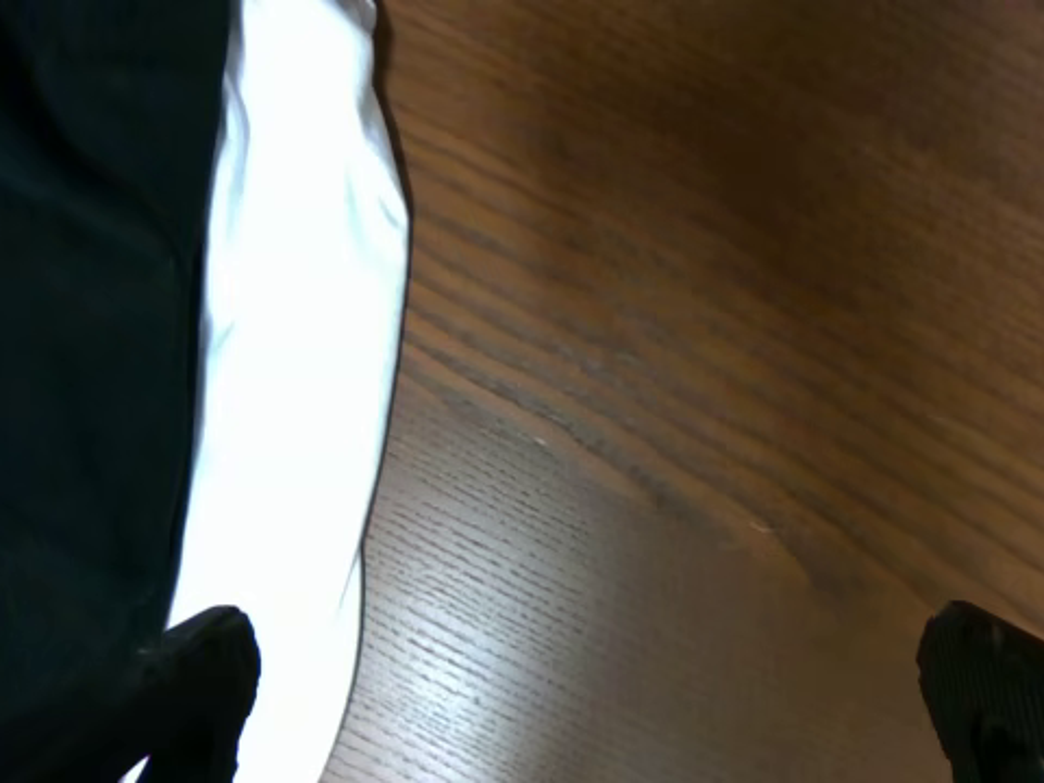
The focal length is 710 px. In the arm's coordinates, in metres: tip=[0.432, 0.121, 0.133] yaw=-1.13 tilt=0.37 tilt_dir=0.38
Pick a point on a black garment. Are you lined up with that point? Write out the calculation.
Black garment: at (53, 90)
Going straight down, the gripper lands at: (580, 457)
Offset right in the image ≈ -0.154 m
Offset up in the image ≈ 0.110 m
Image right, in the arm's axes = (cos(yaw), sin(yaw)) = (cos(-1.13), sin(-1.13)) = (0.427, -0.904)
Image up, in the arm's axes = (-sin(yaw), cos(yaw)) = (0.904, 0.427)
Move = offset right × image right + offset up × image up = -0.154 × (0.427, -0.904) + 0.110 × (0.904, 0.427) = (0.034, 0.186) m
New position = tip + move = (0.432, 0.121) + (0.034, 0.186) = (0.466, 0.307) m
Length of the move = √(0.034² + 0.186²) = 0.189 m
Lined up (within 0.02 m)? 0.189 ≥ 0.02, so no
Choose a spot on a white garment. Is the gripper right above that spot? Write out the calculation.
White garment: at (309, 218)
Going straight down, the gripper lands at: (580, 457)
Offset right in the image ≈ -0.085 m
Offset up in the image ≈ 0.076 m
Image right, in the arm's axes = (cos(yaw), sin(yaw)) = (cos(-1.13), sin(-1.13)) = (0.427, -0.904)
Image up, in the arm's axes = (-sin(yaw), cos(yaw)) = (0.904, 0.427)
Move = offset right × image right + offset up × image up = -0.085 × (0.427, -0.904) + 0.076 × (0.904, 0.427) = (0.032, 0.109) m
New position = tip + move = (0.432, 0.121) + (0.032, 0.109) = (0.464, 0.230) m
Length of the move = √(0.032² + 0.109²) = 0.114 m
Lined up (within 0.02 m)? 0.114 ≥ 0.02, so no
